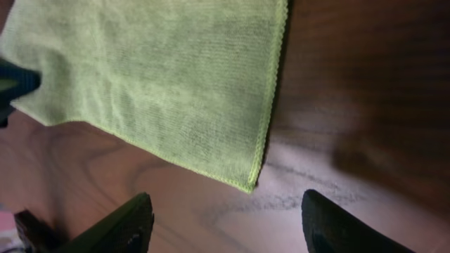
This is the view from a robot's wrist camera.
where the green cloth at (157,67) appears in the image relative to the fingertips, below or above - above
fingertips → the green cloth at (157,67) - 10.7 cm
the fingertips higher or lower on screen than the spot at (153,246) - higher
